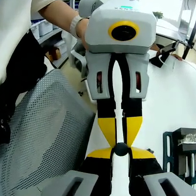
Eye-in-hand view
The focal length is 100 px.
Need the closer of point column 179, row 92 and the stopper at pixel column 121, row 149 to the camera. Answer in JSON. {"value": "stopper at pixel column 121, row 149"}
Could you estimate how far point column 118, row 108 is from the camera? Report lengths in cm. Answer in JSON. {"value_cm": 28.3}
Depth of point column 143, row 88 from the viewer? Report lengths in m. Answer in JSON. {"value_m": 0.118}
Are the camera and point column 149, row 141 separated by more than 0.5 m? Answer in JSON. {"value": false}
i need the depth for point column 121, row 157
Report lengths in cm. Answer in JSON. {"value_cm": 20.2}
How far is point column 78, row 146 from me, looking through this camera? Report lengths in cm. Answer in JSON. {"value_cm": 24.7}
